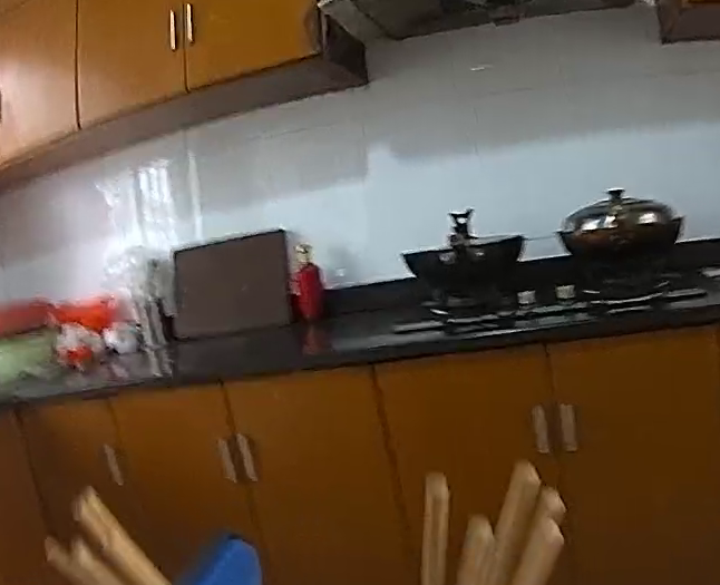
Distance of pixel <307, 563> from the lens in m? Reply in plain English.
That's 1.58 meters.

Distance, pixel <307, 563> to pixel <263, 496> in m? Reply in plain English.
roughly 0.20 meters

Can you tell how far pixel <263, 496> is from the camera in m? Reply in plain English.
Its depth is about 1.59 meters.

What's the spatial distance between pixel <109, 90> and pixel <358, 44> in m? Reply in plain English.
roughly 0.74 meters

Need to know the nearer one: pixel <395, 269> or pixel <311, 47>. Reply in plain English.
It looks like pixel <311, 47> is nearer.

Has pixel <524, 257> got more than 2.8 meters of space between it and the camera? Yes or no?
no

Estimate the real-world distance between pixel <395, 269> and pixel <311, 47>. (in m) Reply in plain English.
About 0.70 meters, straight-line.

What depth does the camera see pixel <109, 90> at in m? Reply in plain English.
That's 1.85 meters.

